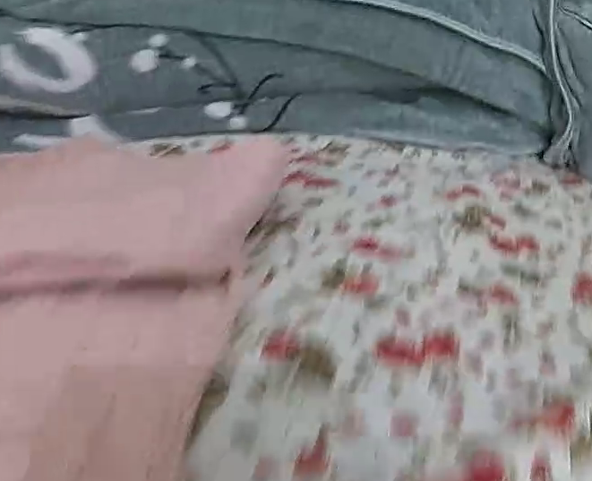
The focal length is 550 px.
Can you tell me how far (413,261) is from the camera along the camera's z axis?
0.320 meters

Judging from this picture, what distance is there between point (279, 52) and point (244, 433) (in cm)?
35.4

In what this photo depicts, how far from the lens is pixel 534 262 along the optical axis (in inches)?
13.24

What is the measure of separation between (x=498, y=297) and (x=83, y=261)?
0.735 feet

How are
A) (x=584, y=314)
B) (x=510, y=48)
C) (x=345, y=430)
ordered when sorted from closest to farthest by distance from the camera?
(x=345, y=430) → (x=584, y=314) → (x=510, y=48)

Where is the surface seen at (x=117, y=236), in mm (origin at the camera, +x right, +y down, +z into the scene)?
(-95, -4, 289)

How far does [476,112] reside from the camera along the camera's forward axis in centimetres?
48.3

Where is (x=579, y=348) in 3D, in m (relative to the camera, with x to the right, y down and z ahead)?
(0.148, 0.046, 0.257)

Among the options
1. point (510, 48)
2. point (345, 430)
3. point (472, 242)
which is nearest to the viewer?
point (345, 430)

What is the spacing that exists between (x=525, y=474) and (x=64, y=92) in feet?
1.510

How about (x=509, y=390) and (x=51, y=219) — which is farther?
(x=51, y=219)

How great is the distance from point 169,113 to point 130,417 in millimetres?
338

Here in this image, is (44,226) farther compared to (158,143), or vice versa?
(158,143)

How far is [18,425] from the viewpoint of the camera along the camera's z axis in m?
0.190

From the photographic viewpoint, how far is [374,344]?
9.65 inches

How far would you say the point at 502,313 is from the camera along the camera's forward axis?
281mm

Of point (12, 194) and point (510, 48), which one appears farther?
point (510, 48)

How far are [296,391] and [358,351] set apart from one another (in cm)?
3.9

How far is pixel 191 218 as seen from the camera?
0.985ft

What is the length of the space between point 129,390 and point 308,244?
15.1 centimetres

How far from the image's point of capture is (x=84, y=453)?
181 mm

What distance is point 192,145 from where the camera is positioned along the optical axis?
461 millimetres

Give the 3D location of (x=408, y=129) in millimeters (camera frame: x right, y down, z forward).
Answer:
(100, -100, 477)
